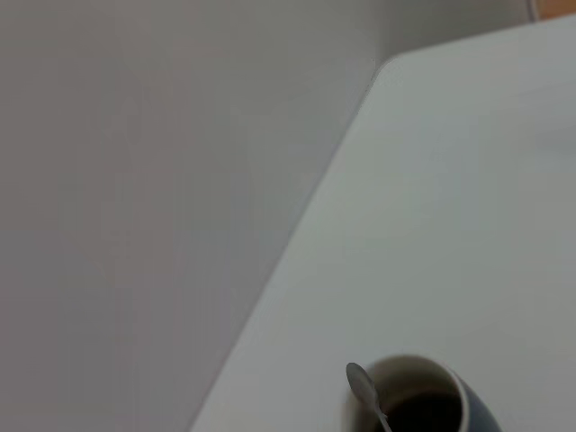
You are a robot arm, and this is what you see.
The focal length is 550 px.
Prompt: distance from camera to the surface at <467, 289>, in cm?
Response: I'd say 46.5 centimetres.

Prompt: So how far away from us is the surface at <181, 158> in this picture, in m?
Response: It's roughly 0.493 metres from the lens.

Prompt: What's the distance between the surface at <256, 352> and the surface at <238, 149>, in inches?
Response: That's roughly 7.9 inches.

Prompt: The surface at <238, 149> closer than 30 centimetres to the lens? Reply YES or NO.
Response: NO

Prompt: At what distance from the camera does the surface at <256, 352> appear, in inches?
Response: 20.9 inches from the camera.

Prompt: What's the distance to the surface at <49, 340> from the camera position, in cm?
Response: 39.4 centimetres.

